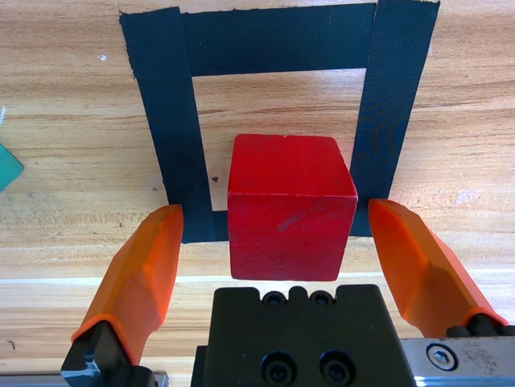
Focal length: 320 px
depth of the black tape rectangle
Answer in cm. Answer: 10.6 cm
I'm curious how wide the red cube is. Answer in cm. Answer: 3.8 cm
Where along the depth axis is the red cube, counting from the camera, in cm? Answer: 9.5 cm
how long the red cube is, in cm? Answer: 5.5 cm
